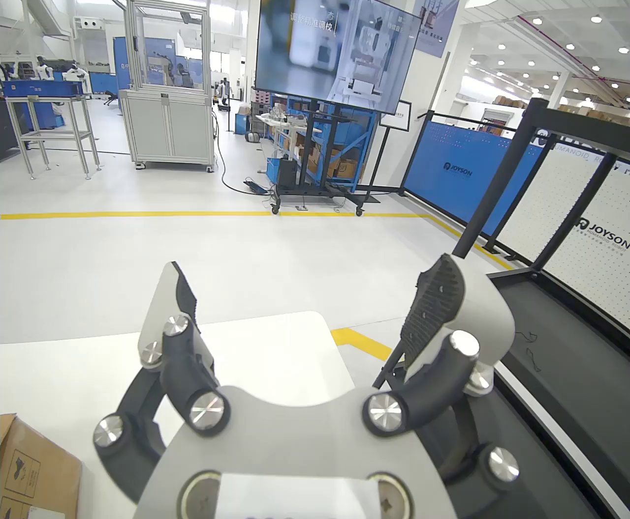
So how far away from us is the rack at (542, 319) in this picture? Approximately 0.45 metres.
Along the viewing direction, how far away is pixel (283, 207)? Approximately 2.42 metres.
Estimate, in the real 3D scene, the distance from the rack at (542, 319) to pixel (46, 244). Approximately 2.47 metres.
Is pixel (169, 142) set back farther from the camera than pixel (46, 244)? Yes.
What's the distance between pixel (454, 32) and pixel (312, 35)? Approximately 2.00 metres.
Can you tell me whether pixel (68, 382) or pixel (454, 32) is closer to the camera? Pixel (68, 382).
